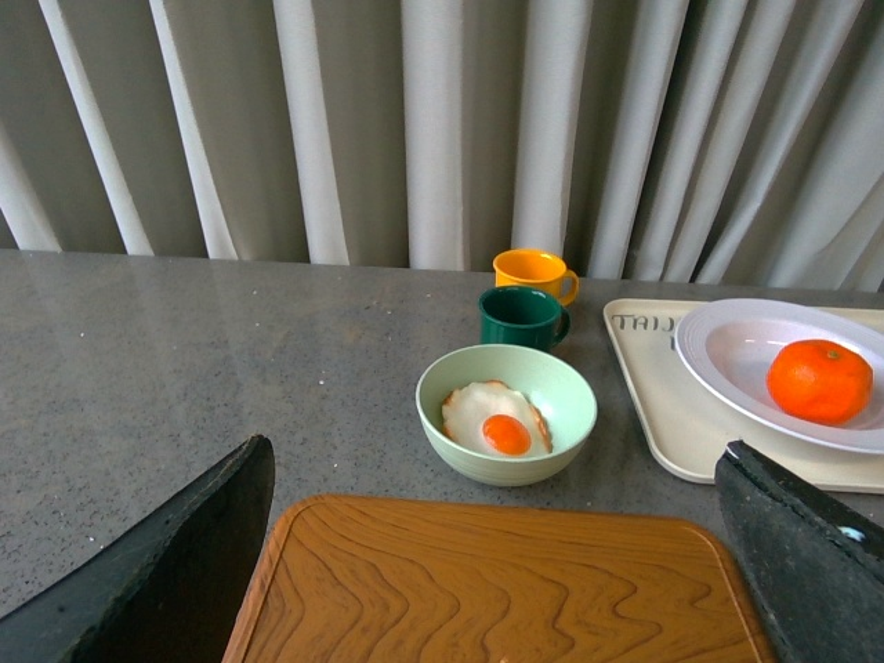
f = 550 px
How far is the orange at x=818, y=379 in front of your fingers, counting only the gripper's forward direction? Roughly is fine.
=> 28 cm
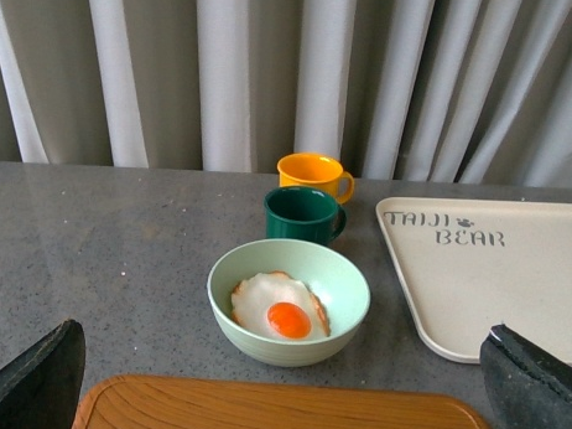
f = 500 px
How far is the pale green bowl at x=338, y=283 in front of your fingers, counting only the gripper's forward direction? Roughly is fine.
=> 28 cm
